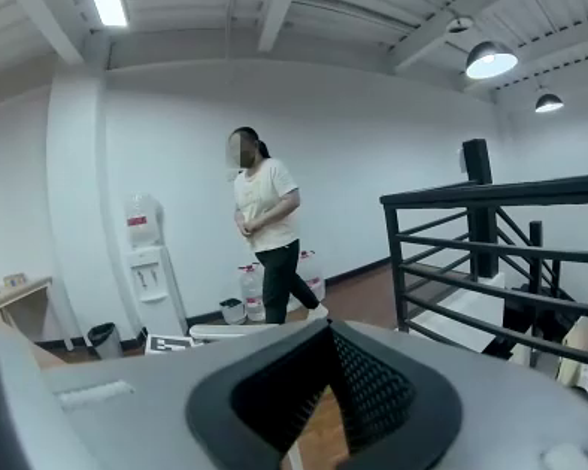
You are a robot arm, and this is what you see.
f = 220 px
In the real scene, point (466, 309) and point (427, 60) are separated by 3.66m, point to point.
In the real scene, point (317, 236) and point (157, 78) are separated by 2.32m, point to point.
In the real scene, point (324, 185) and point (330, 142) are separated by 0.51m, point to point.
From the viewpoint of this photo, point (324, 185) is 2.43m away.
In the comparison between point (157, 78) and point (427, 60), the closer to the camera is point (157, 78).
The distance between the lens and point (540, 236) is 1.85m.
